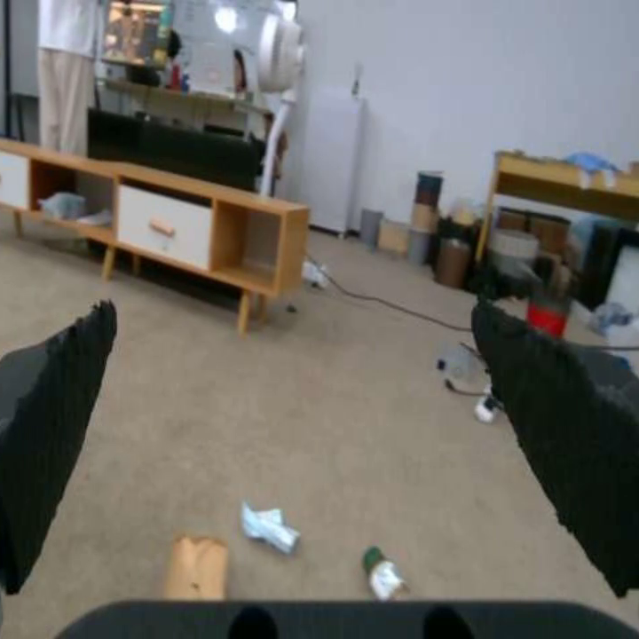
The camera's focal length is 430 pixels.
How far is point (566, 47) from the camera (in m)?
3.70
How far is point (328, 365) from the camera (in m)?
1.62
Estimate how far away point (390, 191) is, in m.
4.42
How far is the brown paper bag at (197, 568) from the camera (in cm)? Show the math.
Actual size ≈ 8.8 cm
Endpoints: (169, 567), (226, 571)
Apparent size = √((226 − 169)² + (571 − 567)²) = 57 px
Depth = focal length × actual size ÷ apparent size = 430 × 8.8 ÷ 57 = 66.4 cm
